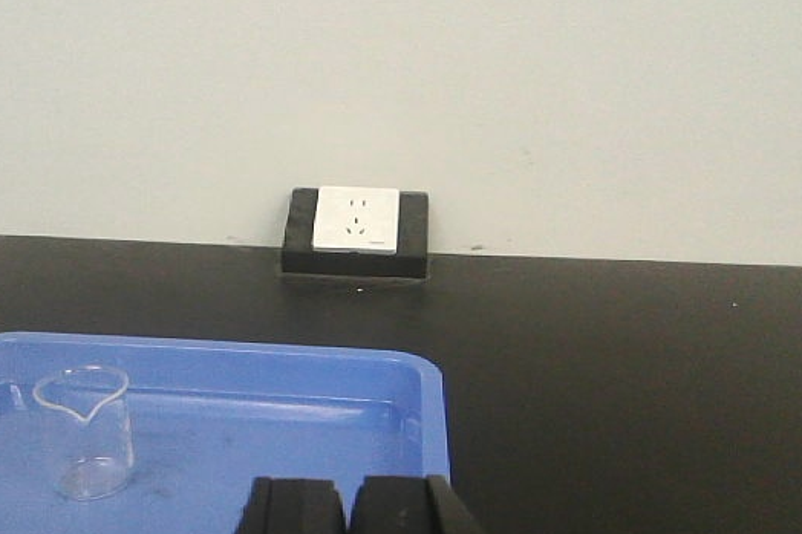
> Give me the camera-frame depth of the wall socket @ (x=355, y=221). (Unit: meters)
Somewhere near 0.782 meters.
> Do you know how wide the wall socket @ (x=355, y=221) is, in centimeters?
Best guess: 8.5 centimeters.
